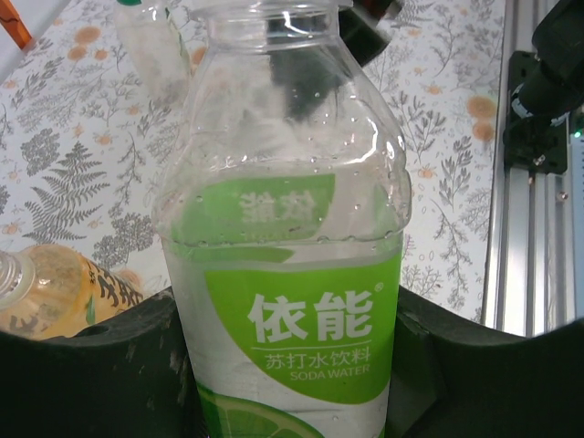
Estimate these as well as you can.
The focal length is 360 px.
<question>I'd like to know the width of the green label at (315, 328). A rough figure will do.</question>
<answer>4 cm.</answer>
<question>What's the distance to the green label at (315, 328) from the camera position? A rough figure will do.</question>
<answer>7 cm.</answer>
